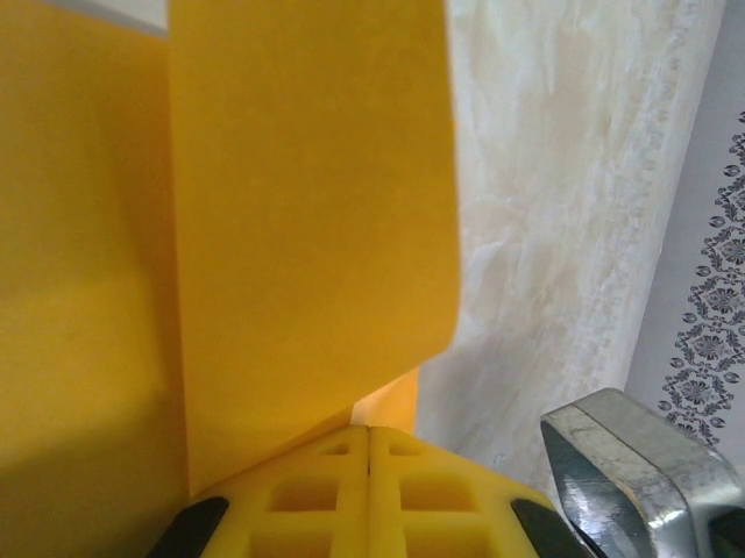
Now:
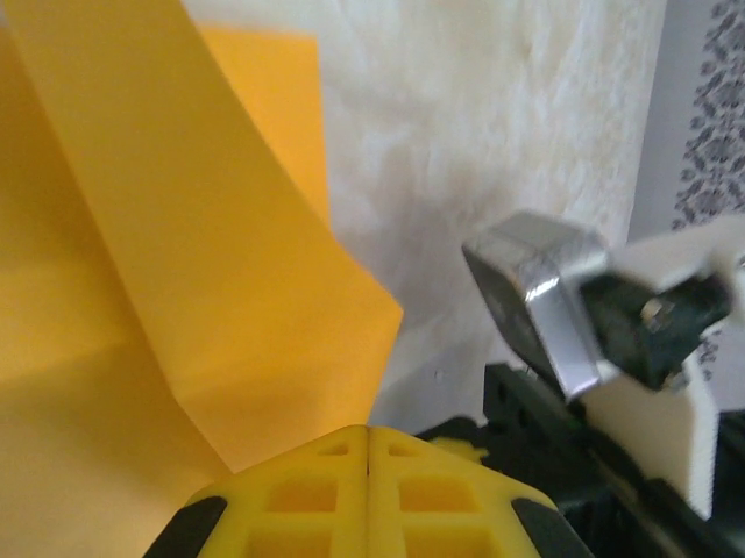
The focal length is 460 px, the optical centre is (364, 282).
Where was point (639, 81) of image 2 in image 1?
[682, 132]
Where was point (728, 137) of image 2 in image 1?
out of view
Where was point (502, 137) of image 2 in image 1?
[576, 218]
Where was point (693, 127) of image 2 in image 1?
[727, 176]
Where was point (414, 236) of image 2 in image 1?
[498, 335]
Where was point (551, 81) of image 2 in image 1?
[619, 153]
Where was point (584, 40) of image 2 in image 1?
[649, 105]
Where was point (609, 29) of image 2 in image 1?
[668, 89]
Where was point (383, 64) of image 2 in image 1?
[498, 176]
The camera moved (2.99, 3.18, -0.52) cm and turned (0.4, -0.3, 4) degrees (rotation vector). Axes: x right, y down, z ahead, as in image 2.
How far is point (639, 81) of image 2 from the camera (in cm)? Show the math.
In image 1: (682, 132)
Lens distortion: small
Without the rotation = (682, 132) rotated by (-0.4, 0.3, -4) degrees = (674, 113)
Disparity in x = 674 - 639 = 35 px
Pixels from centre = 674 - 364 = 310 px
Depth = (focal length × move right - pixels from centre × move ahead) / disparity = (460 × 2.99 - 310 × (-0.52)) / 35 = (1375.4 - (-161.2)) / 35 = 1536.6 / 35 = 43.9 cm
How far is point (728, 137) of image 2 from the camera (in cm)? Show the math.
In image 1: out of view, so can't triangulate
Depth ≈ 50.5 cm
